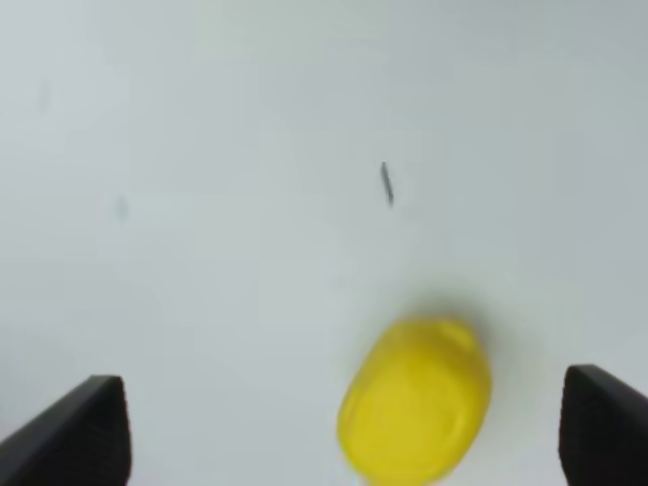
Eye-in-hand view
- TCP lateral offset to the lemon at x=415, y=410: right by 3.9 centimetres
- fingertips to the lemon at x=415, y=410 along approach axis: 11.5 centimetres
